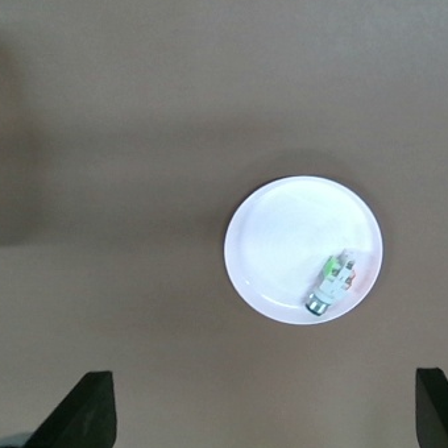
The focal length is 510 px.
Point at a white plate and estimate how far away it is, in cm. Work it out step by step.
Position in the image: (301, 220)
Endpoints: (224, 250), (382, 250)
Apparent size = 382 - 224 = 158 px
Actual size ≈ 18.6 cm
Depth = focal length × actual size / apparent size = 510 × 18.6 / 158 = 60.0 cm
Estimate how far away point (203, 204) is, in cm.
59.7
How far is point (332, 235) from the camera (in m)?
0.60
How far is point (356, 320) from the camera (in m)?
0.64
